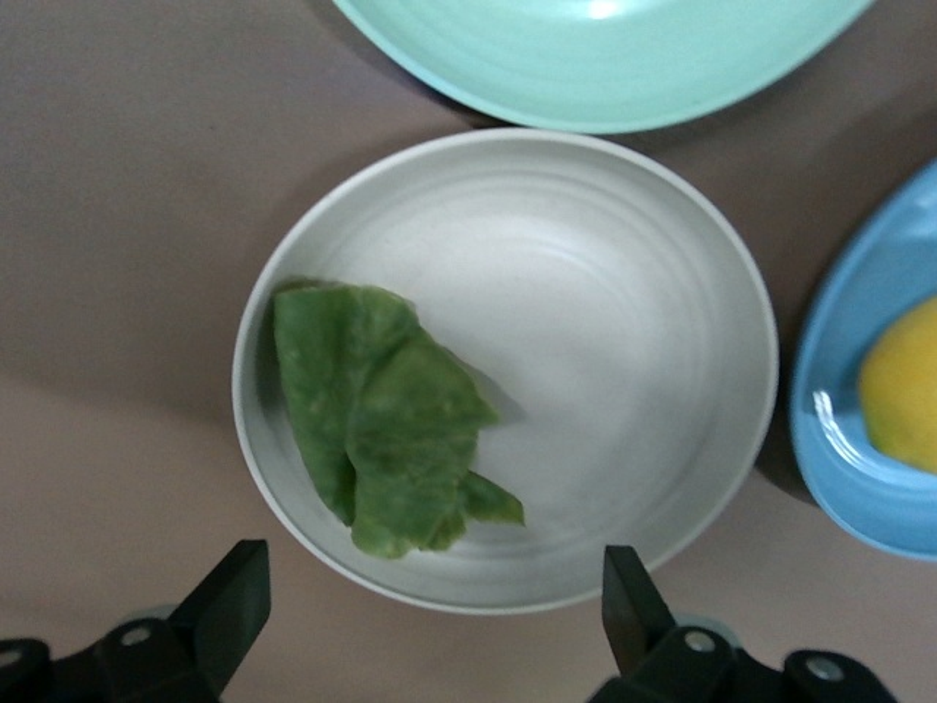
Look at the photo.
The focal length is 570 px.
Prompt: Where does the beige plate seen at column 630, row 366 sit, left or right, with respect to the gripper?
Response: Right.

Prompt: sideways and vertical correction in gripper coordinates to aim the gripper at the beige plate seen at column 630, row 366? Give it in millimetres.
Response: Move the gripper 72 millimetres right and 53 millimetres up.

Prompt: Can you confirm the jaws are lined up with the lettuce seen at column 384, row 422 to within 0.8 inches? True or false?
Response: false

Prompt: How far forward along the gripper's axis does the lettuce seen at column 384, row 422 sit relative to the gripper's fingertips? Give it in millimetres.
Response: Approximately 38 millimetres.

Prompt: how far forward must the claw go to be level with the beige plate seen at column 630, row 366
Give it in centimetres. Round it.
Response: I'd say 6 centimetres.

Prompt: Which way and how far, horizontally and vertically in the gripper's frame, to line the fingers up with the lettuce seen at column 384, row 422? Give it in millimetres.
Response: The in-plane displacement from the gripper axis to the lettuce seen at column 384, row 422 amounts to 21 millimetres left and 36 millimetres up.

